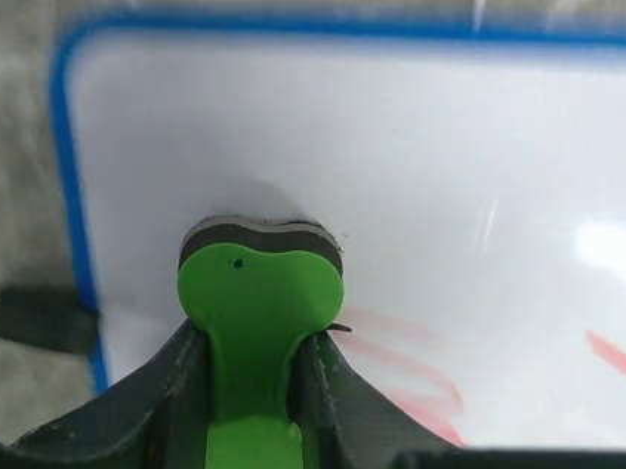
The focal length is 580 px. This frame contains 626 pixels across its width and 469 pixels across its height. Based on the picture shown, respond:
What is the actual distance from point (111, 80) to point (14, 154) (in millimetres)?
35

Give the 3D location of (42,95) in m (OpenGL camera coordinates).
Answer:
(-0.078, 0.040, -0.163)

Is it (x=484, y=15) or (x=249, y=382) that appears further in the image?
(x=484, y=15)

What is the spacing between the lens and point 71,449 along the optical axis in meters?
0.07

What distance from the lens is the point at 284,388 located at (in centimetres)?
13.6

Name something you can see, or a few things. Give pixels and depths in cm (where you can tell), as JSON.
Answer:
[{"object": "green eraser", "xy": [256, 333], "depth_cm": 13.0}, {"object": "short red stroke", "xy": [619, 360]}]

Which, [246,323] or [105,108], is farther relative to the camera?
[105,108]

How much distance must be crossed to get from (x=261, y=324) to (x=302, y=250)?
0.064ft

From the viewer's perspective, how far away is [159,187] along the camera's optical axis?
179 mm

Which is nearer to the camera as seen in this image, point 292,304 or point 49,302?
point 292,304

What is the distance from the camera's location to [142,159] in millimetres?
177

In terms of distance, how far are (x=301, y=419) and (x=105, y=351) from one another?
0.09m

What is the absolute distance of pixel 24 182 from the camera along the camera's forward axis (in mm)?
166

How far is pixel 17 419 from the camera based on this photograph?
0.18m

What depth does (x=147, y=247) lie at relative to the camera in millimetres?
186

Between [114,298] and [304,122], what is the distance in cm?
8.6

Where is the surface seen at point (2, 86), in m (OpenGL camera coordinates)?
(-0.086, 0.041, -0.156)

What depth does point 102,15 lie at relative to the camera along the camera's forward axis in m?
0.17
